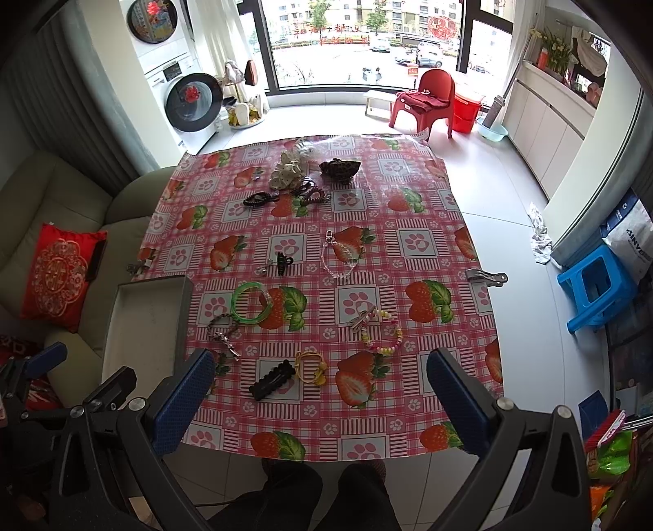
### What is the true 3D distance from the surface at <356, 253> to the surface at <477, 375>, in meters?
0.309 meters.

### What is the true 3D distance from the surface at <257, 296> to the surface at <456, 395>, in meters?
0.395 meters.

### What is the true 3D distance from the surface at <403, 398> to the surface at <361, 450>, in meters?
0.101 meters.

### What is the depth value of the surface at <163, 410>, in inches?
2.7 inches.

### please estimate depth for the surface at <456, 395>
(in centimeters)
8.2 centimeters.

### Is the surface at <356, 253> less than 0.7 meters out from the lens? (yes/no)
Yes.

